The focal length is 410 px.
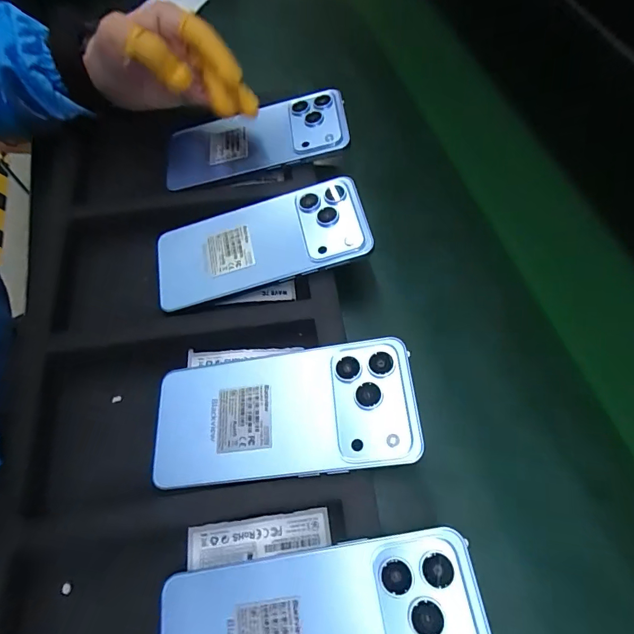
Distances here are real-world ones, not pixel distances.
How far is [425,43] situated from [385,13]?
0.09 m

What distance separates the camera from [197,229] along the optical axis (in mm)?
327

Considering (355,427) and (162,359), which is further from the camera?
(162,359)

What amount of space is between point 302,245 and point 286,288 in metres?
0.04

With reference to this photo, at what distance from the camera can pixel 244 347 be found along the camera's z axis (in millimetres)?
292

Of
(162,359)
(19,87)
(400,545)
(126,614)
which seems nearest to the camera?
(400,545)

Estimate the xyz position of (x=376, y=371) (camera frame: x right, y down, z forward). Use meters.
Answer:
(0.036, 0.033, 0.249)

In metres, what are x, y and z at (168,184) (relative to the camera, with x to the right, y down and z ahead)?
(-0.128, -0.115, 0.356)

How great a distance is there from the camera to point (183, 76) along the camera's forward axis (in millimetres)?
306

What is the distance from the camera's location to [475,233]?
1.176ft

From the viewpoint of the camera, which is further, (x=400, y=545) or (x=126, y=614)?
(x=126, y=614)

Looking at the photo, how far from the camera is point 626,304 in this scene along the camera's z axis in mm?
355

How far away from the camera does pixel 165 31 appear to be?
309 mm

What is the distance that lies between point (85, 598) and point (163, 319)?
6.80 inches

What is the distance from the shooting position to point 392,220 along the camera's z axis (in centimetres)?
35.8

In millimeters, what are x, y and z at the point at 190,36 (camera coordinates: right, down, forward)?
(-93, -205, 301)

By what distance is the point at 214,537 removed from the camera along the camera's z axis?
0.788 ft

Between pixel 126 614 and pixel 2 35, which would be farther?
pixel 2 35

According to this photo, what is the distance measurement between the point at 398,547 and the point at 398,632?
3.5 cm

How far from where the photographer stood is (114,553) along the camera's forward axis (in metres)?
0.24

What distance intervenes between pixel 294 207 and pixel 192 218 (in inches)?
3.37

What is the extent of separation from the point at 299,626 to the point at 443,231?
0.30 metres

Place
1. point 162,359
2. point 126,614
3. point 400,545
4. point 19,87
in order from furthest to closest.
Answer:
point 19,87, point 162,359, point 126,614, point 400,545
